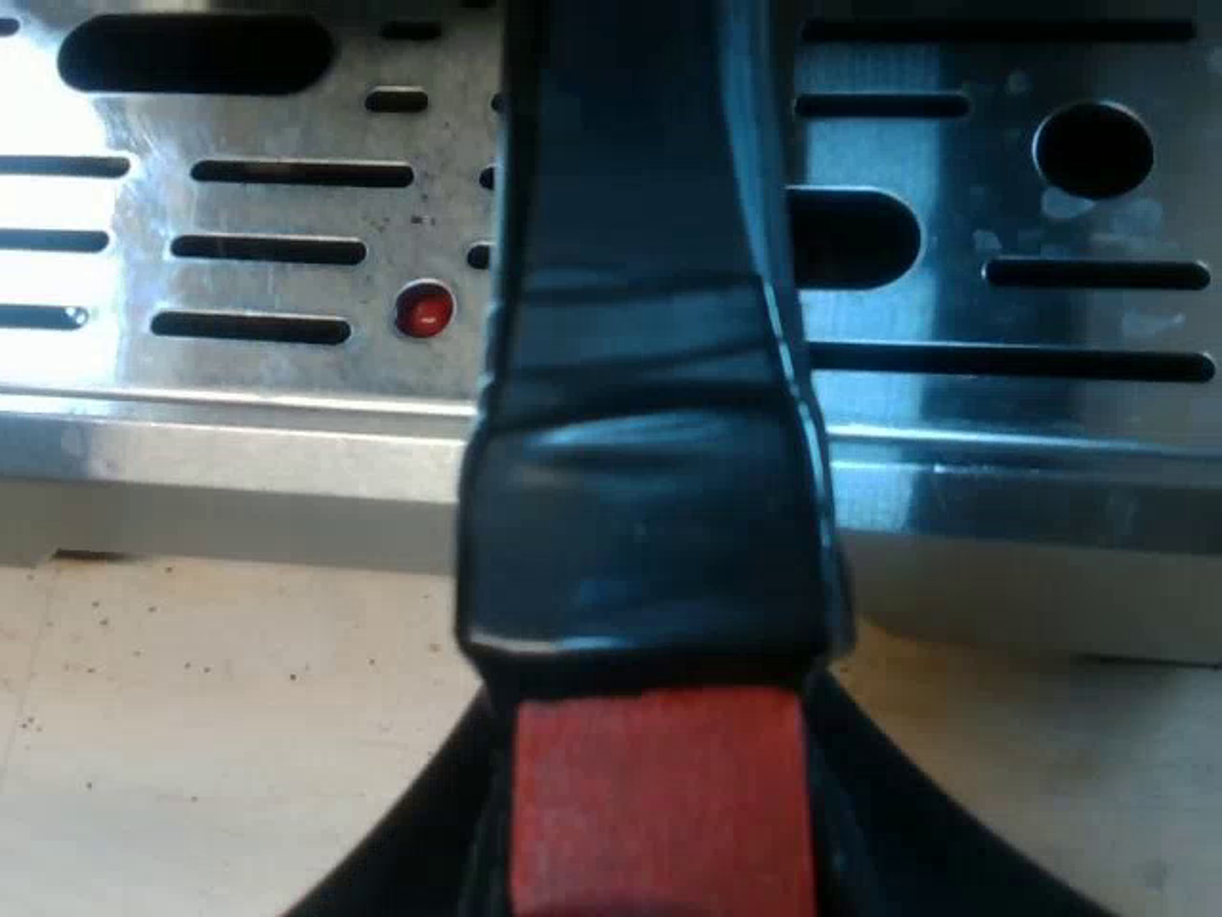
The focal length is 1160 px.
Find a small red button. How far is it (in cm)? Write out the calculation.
Location: (422, 308)
Edges: (424, 281), (424, 337)
Apparent size = 337 - 281 = 56 px
Actual size: about 1.0 cm
Distance = focal length * actual size / apparent size = 1160 * 1.0 / 56 = 20.7 cm
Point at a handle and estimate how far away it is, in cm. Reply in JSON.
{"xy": [650, 478], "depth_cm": 8.7}
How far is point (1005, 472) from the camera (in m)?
0.18
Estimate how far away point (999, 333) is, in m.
0.19
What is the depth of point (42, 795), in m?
0.24
